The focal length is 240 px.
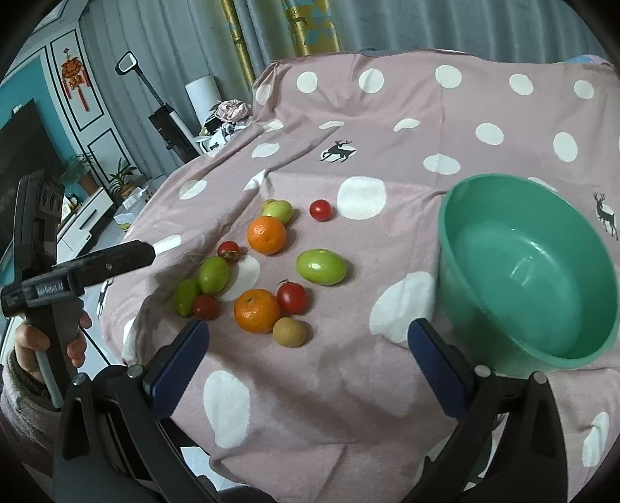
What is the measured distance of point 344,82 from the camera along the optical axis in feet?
1.677

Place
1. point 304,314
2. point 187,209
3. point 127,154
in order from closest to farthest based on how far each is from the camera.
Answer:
point 304,314
point 187,209
point 127,154

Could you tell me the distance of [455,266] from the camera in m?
0.133

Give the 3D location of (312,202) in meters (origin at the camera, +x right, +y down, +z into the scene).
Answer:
(0.001, -0.068, 0.315)

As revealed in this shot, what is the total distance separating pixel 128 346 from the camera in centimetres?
22.2

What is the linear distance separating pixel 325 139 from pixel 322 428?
0.530m

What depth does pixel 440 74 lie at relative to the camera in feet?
1.279

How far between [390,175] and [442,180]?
8.5cm

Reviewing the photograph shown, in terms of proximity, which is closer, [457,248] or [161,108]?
[457,248]

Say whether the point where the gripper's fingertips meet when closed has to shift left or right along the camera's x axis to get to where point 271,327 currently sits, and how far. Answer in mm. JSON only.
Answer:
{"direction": "left", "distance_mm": 37}

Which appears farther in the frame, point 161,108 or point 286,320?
point 161,108

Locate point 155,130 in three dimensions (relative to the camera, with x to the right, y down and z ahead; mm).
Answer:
(-1303, -1024, 1462)

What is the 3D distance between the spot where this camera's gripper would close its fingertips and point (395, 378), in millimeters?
70

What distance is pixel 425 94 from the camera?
43.2cm

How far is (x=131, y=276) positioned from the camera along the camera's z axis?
32.4cm

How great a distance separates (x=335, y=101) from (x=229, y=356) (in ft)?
2.095

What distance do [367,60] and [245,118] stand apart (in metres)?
0.480

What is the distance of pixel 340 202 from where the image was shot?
12.78 inches

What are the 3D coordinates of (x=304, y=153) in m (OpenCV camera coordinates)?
(-0.014, -0.201, 0.449)

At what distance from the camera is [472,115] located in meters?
0.383

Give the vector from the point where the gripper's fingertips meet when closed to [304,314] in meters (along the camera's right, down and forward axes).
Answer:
(-0.008, 0.023, 0.094)

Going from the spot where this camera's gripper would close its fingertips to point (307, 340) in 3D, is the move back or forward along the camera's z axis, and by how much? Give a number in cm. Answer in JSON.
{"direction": "forward", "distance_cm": 7.3}

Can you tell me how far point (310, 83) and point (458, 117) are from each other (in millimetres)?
412

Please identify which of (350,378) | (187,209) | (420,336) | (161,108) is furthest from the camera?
(161,108)

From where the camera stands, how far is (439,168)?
340 millimetres

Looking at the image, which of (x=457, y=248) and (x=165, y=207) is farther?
(x=165, y=207)

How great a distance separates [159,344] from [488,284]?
0.353 metres
